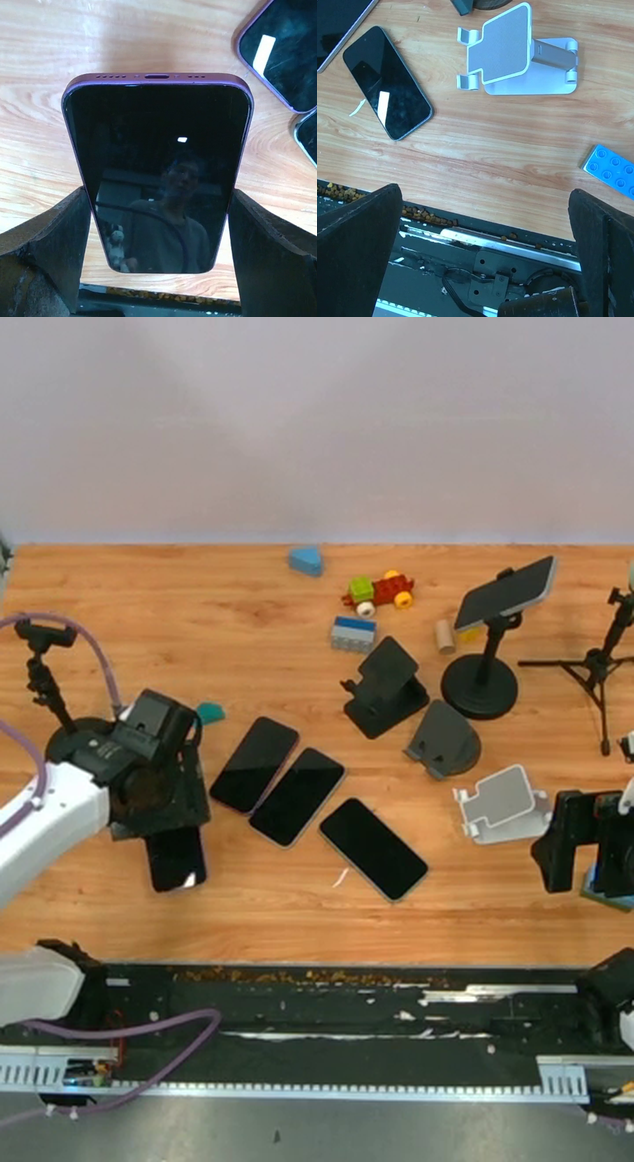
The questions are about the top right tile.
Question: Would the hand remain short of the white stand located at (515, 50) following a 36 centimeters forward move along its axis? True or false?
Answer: false

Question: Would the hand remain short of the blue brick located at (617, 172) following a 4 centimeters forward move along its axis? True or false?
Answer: true

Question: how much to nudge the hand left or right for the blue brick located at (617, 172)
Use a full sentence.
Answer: The left-right offset of the blue brick located at (617, 172) with respect to the end effector is 133 millimeters right.

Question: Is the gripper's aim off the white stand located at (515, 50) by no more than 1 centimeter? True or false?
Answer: false

